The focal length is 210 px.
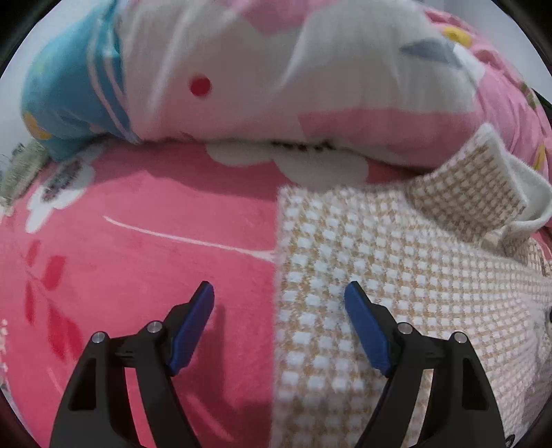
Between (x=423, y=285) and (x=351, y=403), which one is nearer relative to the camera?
(x=351, y=403)

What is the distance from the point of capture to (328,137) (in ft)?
0.574

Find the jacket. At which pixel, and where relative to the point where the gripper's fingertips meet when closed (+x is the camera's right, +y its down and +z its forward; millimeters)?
[397, 276], offset (87, -3, 1)

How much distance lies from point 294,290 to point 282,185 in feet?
0.384

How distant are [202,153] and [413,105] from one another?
0.231 metres

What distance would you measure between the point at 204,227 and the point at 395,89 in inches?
7.58

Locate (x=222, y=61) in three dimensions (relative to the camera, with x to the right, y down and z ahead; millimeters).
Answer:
(-39, -124, 113)

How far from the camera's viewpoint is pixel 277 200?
0.648 feet

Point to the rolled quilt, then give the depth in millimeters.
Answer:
(276,76), 121 millimeters

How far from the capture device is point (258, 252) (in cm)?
16.4

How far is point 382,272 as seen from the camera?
0.133m

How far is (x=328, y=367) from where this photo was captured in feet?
0.310

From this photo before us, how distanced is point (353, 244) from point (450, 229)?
12.1 centimetres

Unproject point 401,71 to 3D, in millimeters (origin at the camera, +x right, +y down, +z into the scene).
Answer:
(90, -115, 99)

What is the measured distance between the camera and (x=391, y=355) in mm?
61

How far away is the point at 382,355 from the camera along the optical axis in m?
0.064

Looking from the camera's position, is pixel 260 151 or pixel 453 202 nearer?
pixel 453 202

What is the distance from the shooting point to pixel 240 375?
0.108 m

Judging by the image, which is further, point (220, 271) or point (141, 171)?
point (141, 171)
